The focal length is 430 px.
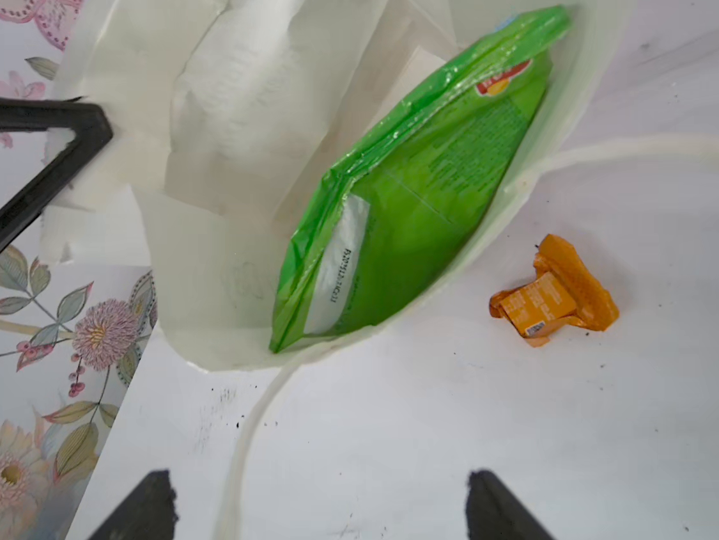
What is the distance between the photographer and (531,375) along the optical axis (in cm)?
32.2

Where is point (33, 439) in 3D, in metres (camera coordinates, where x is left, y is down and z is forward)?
(0.405, 0.195, 0.500)

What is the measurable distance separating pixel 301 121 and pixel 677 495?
290 millimetres

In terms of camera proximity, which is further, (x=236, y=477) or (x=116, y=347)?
(x=116, y=347)

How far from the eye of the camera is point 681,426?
0.274 meters

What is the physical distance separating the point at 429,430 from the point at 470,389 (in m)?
0.043

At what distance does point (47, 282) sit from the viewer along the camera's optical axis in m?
0.491

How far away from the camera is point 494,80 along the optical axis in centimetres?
16.5

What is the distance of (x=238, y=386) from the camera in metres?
0.450

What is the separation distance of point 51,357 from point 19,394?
0.050 meters

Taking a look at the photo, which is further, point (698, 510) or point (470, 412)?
point (470, 412)

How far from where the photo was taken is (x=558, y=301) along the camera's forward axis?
31.3 centimetres

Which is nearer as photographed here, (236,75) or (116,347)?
(236,75)

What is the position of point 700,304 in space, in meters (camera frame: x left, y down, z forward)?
(-0.211, 0.019, 0.292)

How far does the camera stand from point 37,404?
19.59 inches

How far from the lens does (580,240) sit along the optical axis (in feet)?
1.119

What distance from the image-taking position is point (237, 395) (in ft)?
1.464

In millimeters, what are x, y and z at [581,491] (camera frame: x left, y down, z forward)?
(-134, 126, 284)

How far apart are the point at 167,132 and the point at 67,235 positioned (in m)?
0.067

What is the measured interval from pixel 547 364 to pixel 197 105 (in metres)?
0.278

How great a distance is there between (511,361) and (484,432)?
5.1 centimetres

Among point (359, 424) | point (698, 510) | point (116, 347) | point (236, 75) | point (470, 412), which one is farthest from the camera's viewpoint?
point (116, 347)

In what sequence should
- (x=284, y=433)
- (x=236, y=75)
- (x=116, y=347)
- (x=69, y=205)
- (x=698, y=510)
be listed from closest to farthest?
(x=69, y=205) < (x=236, y=75) < (x=698, y=510) < (x=284, y=433) < (x=116, y=347)
